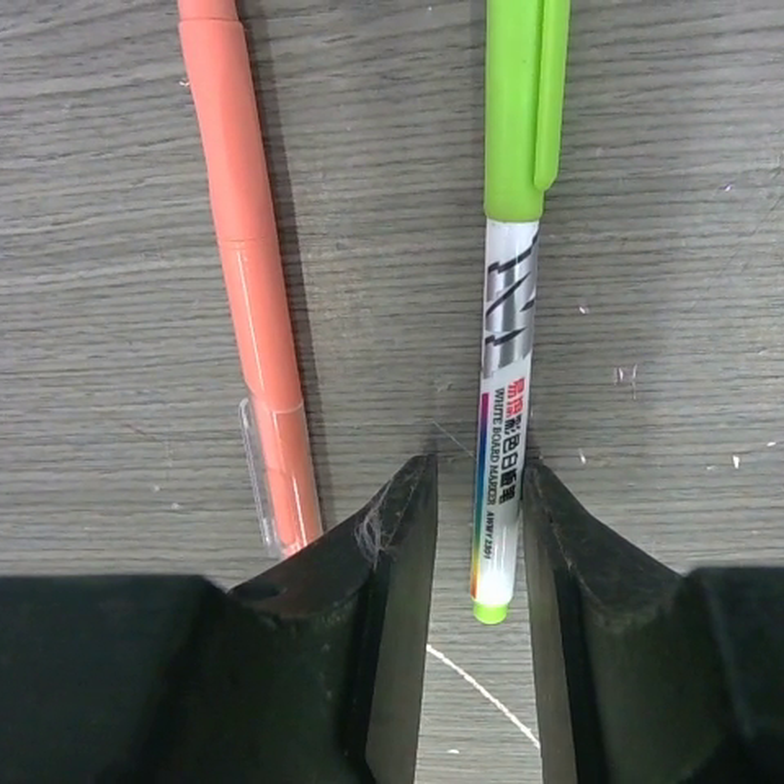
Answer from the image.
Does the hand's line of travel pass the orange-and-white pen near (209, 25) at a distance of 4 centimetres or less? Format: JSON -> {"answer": false}
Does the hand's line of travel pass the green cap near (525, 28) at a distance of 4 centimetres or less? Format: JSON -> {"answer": false}
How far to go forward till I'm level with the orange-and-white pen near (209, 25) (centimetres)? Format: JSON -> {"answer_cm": 3.4}
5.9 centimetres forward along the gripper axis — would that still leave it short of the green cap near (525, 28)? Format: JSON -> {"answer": false}
